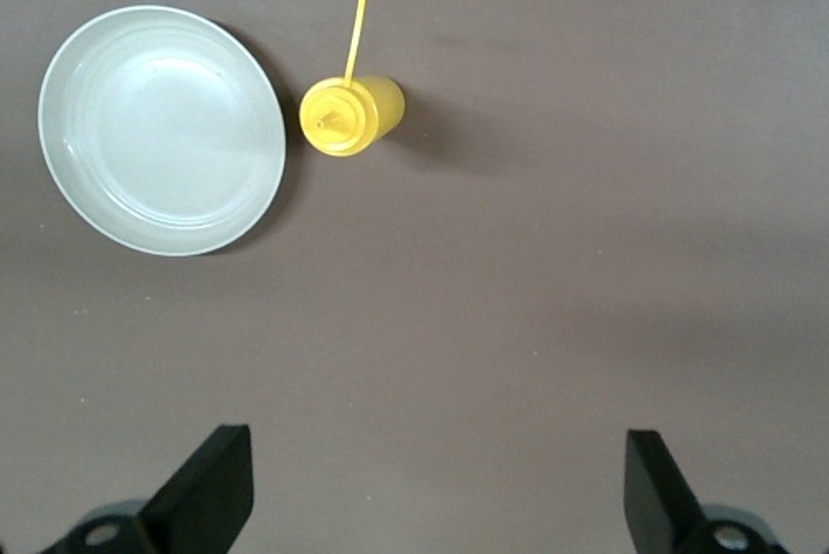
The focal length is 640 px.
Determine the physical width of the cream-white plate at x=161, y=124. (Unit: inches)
Roughly 7.6 in
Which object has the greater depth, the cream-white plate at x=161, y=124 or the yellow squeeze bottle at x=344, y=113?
The cream-white plate
